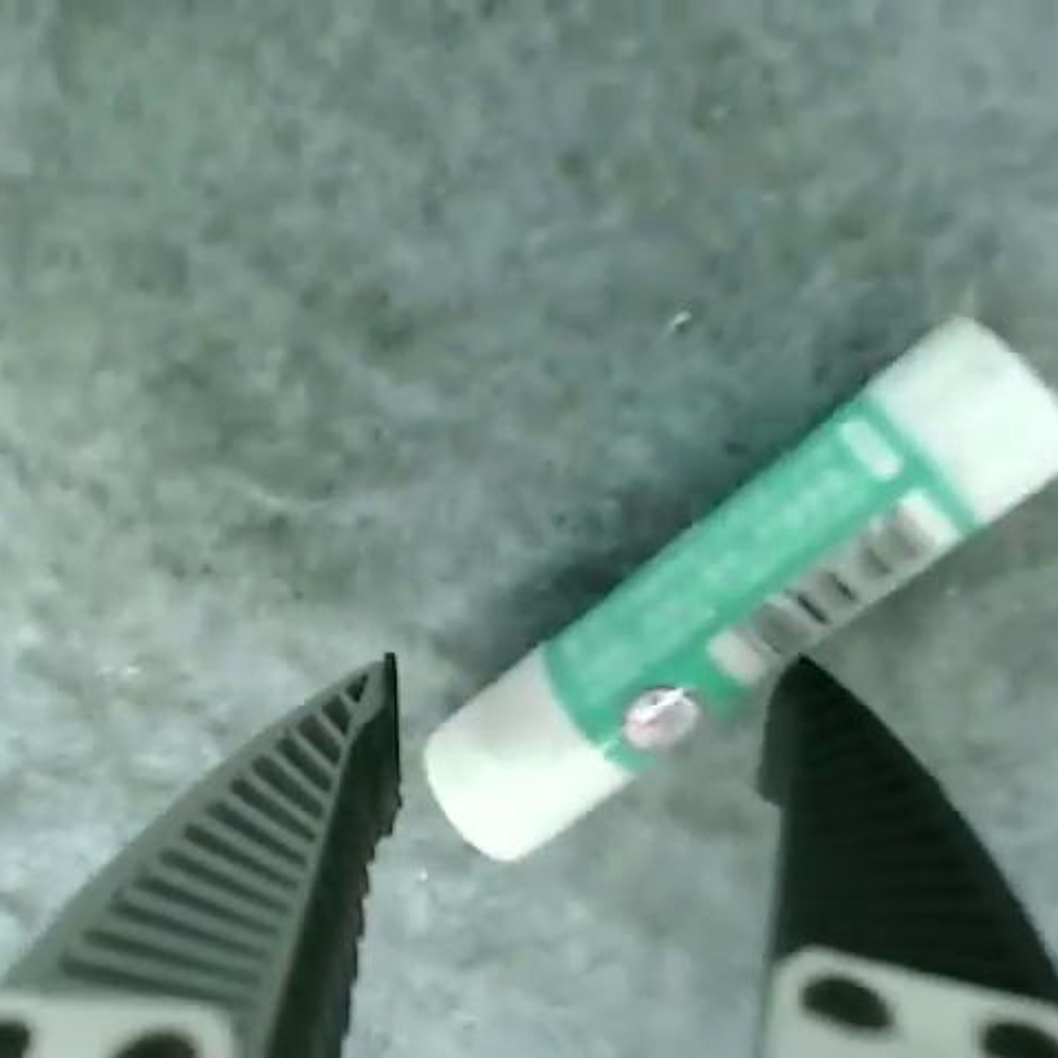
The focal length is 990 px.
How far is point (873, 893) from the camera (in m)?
0.085
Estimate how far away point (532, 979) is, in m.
0.172
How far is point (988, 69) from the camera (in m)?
0.104
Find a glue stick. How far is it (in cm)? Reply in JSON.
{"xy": [957, 430], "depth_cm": 10.8}
